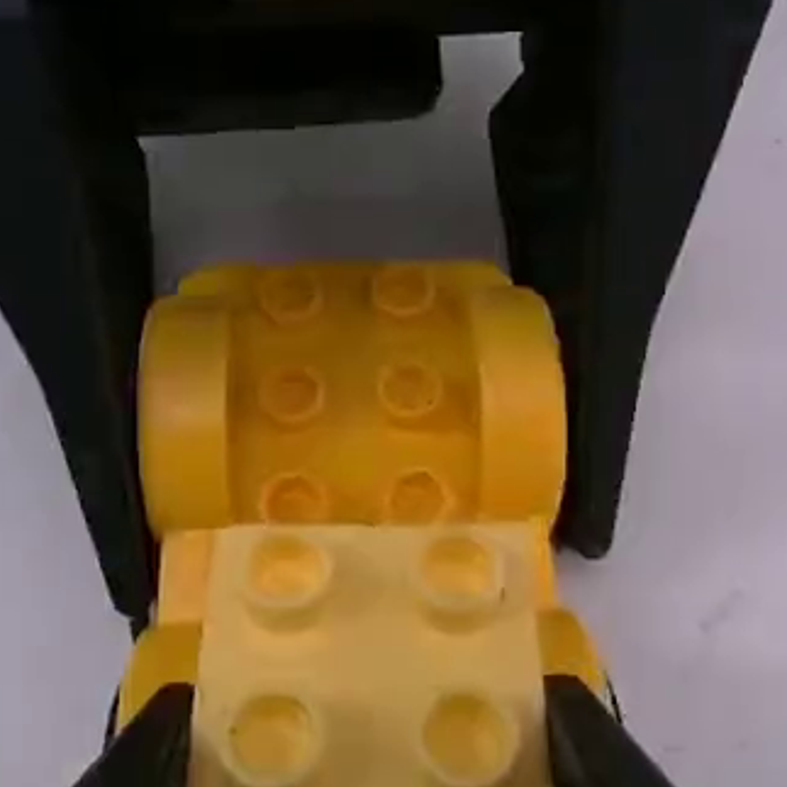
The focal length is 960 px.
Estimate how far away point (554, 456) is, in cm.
12.3
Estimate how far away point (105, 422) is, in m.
0.116
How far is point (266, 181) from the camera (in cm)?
17.7
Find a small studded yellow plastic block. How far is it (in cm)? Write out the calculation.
Location: (315, 391)
Edge pixels: (143, 402), (561, 387)
Size in the image = √((561 − 143)² + (402 − 387)²) = 418 px
True size ≈ 5.3 cm
Depth = focal length × true size ÷ size in the image = 960 × 5.3 ÷ 418 = 12.2 cm
